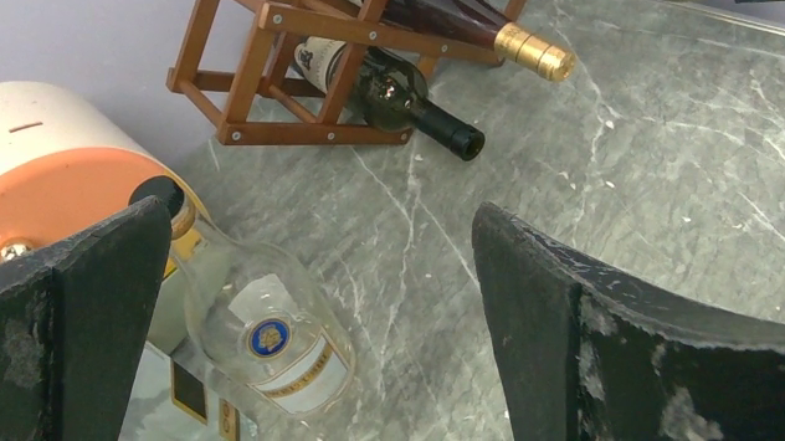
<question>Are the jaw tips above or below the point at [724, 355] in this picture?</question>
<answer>above</answer>
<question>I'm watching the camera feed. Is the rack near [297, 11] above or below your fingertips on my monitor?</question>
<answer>above</answer>
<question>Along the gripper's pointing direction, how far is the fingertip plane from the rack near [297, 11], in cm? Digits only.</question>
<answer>27.3</answer>
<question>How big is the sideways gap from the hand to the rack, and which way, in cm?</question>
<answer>left 3.2</answer>
